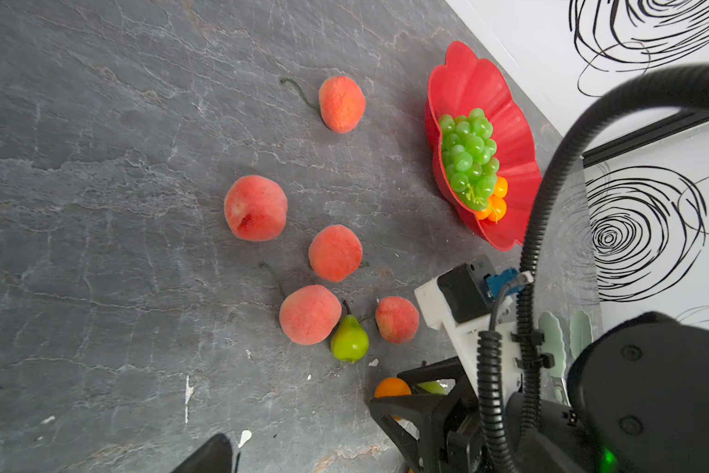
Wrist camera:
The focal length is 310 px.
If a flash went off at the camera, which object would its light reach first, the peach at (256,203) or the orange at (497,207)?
The peach
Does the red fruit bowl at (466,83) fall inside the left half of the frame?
No
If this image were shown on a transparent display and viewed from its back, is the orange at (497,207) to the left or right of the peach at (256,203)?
Left
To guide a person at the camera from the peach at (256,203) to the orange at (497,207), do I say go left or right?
Right
